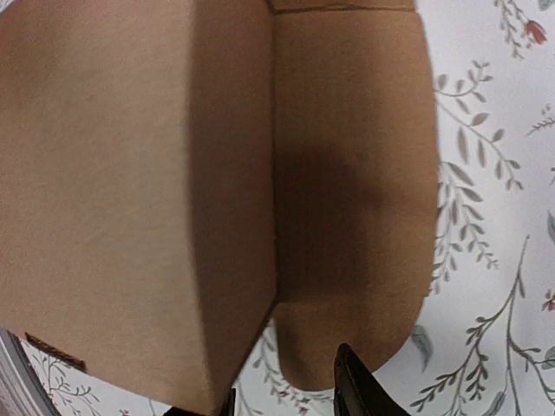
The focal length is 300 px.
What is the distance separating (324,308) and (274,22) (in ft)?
0.35

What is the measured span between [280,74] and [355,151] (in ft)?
0.12

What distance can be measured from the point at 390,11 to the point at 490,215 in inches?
3.31

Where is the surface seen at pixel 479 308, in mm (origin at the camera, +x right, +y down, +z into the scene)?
(79, 40, 94)

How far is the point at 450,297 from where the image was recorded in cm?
9.6

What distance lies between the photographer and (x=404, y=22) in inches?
3.46

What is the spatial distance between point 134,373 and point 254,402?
87 millimetres

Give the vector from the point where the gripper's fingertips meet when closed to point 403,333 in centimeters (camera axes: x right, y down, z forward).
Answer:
(4.7, -0.4, 0.7)

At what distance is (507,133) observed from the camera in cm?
8.5

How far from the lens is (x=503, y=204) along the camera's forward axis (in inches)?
3.48

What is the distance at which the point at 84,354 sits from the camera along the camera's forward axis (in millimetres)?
55

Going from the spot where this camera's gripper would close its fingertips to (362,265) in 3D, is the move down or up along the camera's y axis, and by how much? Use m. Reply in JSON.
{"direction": "up", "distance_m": 0.032}

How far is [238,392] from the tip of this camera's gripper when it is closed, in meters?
0.05

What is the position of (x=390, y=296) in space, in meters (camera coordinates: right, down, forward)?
(0.041, 0.033, 0.100)

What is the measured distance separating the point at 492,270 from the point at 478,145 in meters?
0.05

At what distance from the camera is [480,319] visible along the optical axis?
0.09 metres

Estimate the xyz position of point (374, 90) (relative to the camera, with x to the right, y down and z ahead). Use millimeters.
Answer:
(33, -40, 93)

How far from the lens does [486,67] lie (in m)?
0.08

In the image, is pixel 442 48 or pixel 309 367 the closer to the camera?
pixel 442 48

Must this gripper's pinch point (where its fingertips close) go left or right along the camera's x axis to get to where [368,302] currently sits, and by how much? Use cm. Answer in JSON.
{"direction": "right", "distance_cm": 3.2}

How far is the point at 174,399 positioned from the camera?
2.03 inches

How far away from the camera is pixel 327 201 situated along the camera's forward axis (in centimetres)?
10.0

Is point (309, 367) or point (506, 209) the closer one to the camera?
point (506, 209)

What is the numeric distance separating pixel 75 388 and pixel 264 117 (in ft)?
0.71
